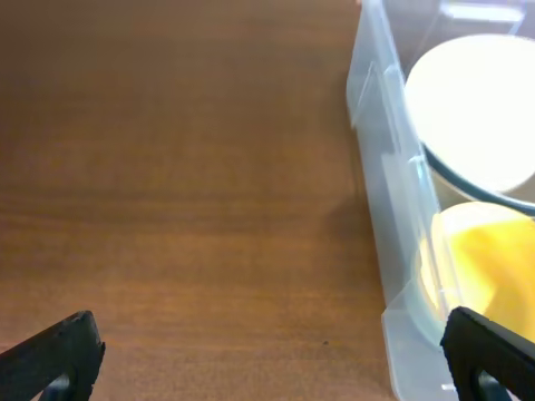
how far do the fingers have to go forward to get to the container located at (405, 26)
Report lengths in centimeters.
Still 35.7 cm.
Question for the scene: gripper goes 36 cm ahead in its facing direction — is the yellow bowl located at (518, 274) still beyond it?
No.
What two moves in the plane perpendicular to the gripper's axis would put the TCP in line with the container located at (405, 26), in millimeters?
The sideways and vertical offset from the gripper's axis to the container located at (405, 26) is 137 mm to the right and 72 mm up.
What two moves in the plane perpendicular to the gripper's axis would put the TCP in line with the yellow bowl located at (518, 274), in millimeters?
Go 193 mm to the right and 105 mm down.
